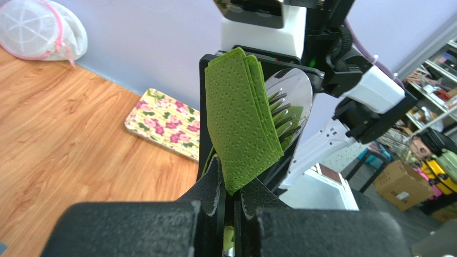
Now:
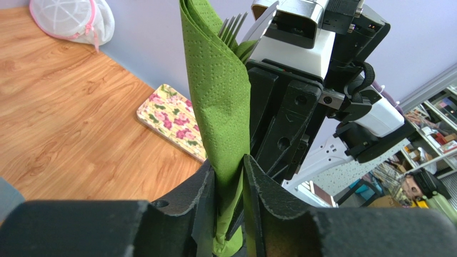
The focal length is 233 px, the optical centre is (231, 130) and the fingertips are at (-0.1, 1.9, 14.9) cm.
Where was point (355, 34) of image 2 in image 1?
[325, 2]
